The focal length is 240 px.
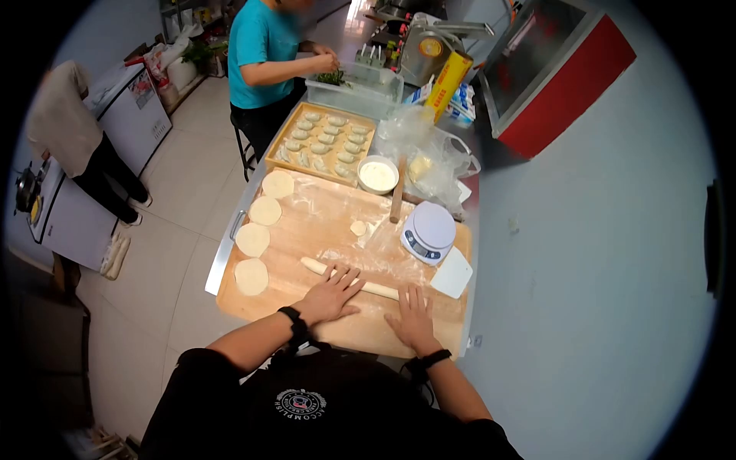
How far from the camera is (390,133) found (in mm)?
761

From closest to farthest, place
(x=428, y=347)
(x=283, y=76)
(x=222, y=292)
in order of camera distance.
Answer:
(x=428, y=347) < (x=222, y=292) < (x=283, y=76)

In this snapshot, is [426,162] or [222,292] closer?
[222,292]

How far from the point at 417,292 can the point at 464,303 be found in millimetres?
181

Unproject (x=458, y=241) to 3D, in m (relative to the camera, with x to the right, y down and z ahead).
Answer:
(0.308, 0.012, 0.716)

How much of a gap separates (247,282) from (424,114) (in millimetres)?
791

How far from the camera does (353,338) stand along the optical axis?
1.831ft

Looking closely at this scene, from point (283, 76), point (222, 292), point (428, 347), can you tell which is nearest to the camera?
point (428, 347)

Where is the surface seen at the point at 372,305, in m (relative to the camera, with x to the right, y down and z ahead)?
(0.027, 0.175, 0.601)

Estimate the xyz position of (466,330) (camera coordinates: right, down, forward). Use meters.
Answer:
(0.333, 0.294, 0.658)

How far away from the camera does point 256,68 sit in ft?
1.801

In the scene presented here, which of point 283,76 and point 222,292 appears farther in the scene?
point 283,76

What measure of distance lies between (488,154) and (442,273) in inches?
31.79

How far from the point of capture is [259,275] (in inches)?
21.87

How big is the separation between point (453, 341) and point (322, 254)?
45.2cm

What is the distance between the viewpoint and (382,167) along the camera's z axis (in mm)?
729

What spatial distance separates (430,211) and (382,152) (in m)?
0.283

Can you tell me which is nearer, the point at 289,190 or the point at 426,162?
the point at 289,190

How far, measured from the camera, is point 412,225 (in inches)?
26.25

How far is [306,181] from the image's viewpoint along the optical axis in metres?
0.671

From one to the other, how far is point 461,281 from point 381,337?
0.971ft

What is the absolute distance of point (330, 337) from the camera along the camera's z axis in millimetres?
548

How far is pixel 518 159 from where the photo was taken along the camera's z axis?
912 mm
